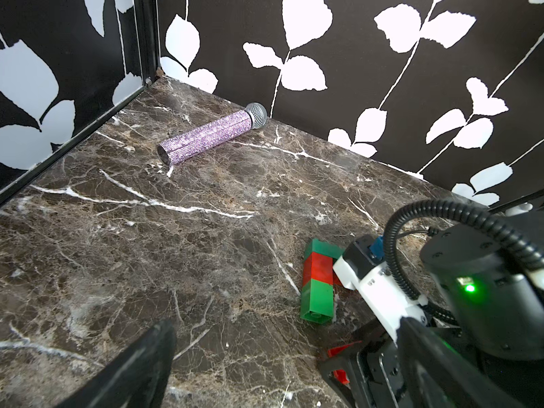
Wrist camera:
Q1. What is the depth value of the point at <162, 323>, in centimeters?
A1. 9.3 centimeters

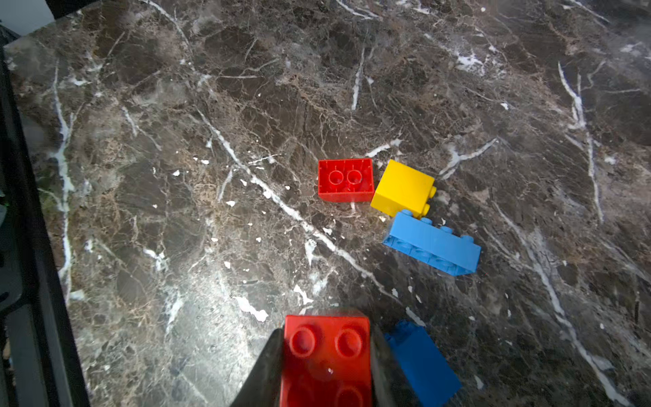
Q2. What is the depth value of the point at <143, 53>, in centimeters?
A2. 29.1 centimeters

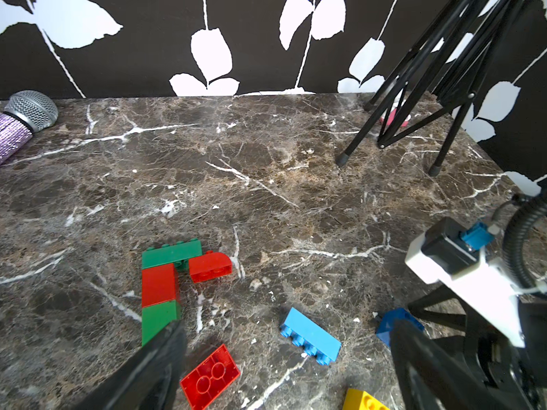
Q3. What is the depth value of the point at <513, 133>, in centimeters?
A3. 53.3 centimeters

